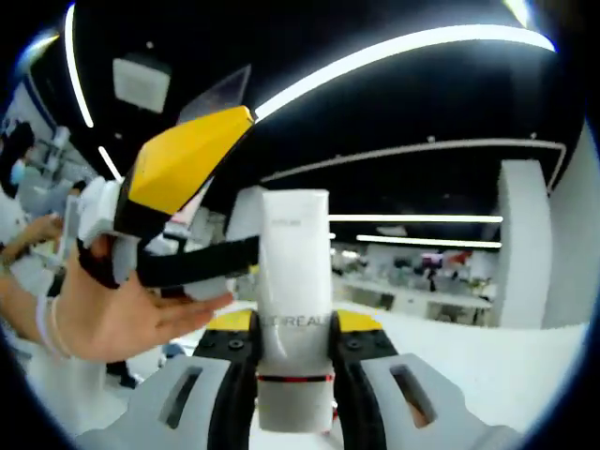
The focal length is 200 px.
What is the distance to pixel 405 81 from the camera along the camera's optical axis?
1.472 m

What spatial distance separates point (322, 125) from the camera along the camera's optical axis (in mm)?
2708

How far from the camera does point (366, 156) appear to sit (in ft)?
9.156

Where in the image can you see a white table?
[469, 365]

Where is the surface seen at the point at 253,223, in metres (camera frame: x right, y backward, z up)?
(-1.046, -4.709, 0.022)

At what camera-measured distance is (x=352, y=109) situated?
7.301 ft

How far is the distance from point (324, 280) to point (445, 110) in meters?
2.620

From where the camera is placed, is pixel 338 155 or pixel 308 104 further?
pixel 338 155

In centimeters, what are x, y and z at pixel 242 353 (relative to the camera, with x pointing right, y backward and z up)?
(-2.1, -6.3, -5.0)

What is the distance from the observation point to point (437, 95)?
142.0 cm

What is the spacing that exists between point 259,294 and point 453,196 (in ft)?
13.788

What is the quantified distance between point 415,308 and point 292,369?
7.438 ft

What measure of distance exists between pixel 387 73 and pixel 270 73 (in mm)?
1379

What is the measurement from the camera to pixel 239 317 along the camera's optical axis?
0.304 feet

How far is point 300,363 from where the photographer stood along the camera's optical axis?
83mm

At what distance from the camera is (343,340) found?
0.243ft

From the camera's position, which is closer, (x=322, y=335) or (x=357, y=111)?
(x=322, y=335)

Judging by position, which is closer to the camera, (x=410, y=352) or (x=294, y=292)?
(x=294, y=292)
